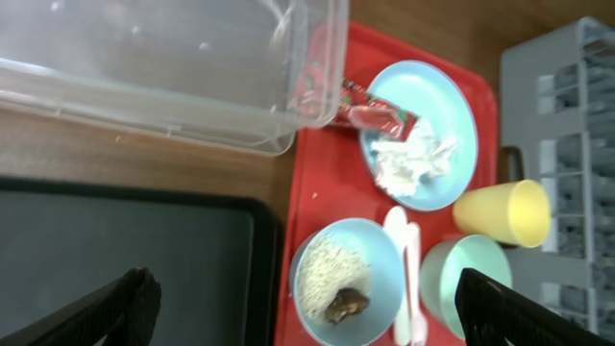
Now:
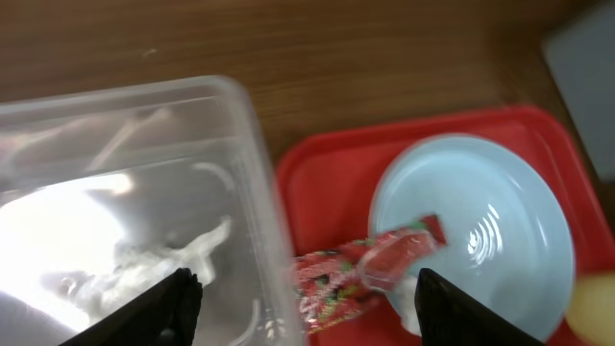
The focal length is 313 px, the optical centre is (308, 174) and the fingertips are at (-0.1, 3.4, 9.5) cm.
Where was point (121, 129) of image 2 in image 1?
out of view
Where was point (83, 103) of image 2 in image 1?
out of view
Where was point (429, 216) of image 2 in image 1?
[412, 116]
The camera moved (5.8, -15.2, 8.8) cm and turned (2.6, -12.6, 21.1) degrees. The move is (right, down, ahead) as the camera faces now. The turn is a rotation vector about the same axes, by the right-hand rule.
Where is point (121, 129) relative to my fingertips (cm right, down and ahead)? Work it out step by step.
Match in image 1: out of view, so can't triangulate
Depth: about 19.9 cm
Right of the camera = (x - centre x) * depth / focal length = (121 - 308) * 19.9 / 313 = -11.9 cm
Down from the camera = (y - centre y) * depth / focal length = (129 - 174) * 19.9 / 313 = -2.9 cm
From the fingertips = (right, down, depth) - fingertips = (-11.9, -2.9, 19.9) - (-0.1, 3.4, 9.5) = (-11.8, -6.3, 10.4) cm
Between the fingers? no
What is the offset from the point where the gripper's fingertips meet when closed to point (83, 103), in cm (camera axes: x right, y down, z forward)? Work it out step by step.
Match in image 1: out of view, so can't triangulate
Depth: about 16.4 cm
Right of the camera: about -12.0 cm
Down from the camera: about -3.8 cm
From the fingertips = (right, down, depth) - fingertips = (-12.0, -3.8, 16.4) - (-0.1, 3.4, 9.5) = (-11.9, -7.2, 6.9) cm
Between the fingers? no
